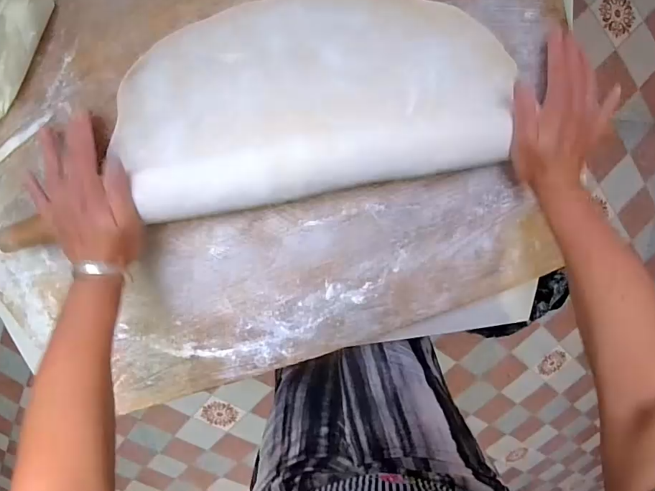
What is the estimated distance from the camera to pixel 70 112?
358mm

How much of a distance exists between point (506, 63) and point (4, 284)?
62.3 centimetres

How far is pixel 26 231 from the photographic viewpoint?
372 millimetres

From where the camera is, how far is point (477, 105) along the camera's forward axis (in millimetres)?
385

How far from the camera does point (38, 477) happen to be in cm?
23.7

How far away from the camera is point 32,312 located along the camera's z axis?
47.2 cm

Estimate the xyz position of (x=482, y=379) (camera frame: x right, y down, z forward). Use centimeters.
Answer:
(54.5, 46.4, 143.1)

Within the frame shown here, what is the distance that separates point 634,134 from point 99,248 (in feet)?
4.350

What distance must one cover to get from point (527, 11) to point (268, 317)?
1.455 ft

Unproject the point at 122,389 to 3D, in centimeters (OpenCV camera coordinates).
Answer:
(-28.8, 19.5, 54.3)

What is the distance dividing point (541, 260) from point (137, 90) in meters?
0.498

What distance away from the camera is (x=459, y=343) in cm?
135.6

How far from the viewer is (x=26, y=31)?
0.975ft

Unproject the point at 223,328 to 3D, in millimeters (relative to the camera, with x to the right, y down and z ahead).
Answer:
(-125, 99, 514)

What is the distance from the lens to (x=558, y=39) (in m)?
0.354

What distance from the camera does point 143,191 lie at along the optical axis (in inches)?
15.79

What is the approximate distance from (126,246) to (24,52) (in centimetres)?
21.9
